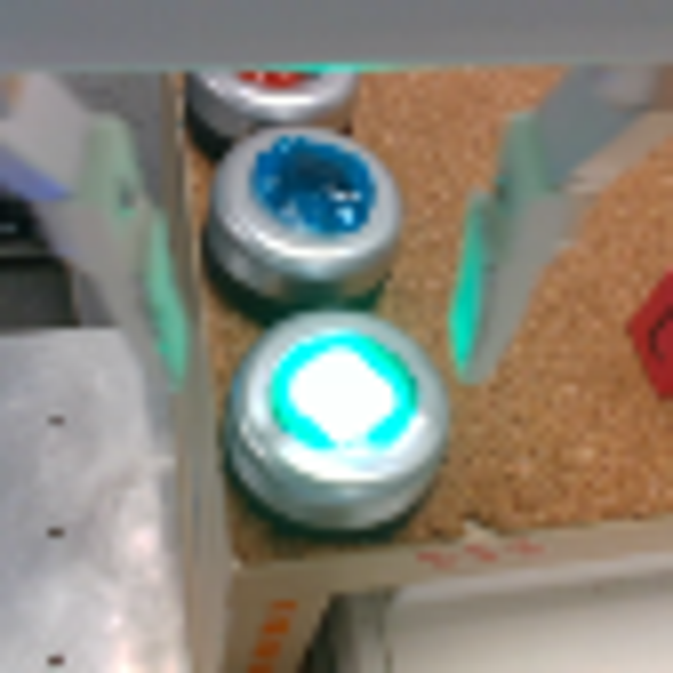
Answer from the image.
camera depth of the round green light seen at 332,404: 24.6 centimetres.
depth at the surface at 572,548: 29.4 centimetres.
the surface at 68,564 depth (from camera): 68.2 centimetres.
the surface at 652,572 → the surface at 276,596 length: 19.1 centimetres.
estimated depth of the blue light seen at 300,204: 28.7 centimetres.
